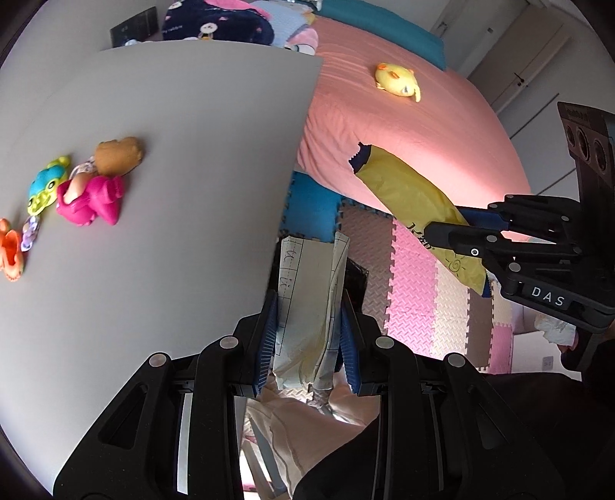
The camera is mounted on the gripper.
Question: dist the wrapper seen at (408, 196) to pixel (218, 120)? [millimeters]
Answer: Roughly 200 mm

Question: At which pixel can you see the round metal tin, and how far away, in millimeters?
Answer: Not in frame

